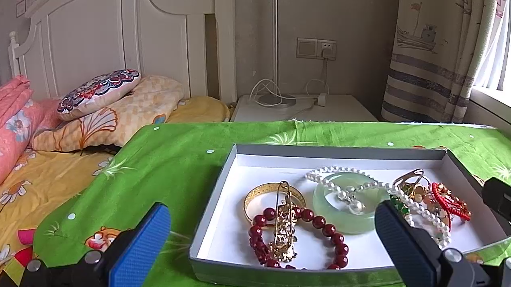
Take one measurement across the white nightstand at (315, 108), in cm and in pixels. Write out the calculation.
Physical size ≈ 51.4 cm
Opposite edges: (235, 108), (365, 108)
Apparent size = 365 - 235 = 130 px
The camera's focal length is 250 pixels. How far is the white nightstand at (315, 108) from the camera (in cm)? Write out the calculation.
Distance = focal length × physical size / apparent size = 250 × 51.4 / 130 = 98.8 cm
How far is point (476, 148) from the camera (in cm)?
34.2
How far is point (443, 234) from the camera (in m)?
0.17
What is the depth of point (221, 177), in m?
0.24
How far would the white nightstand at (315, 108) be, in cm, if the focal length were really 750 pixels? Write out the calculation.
Distance = focal length × physical size / apparent size = 750 × 51.4 / 130 = 296.5 cm
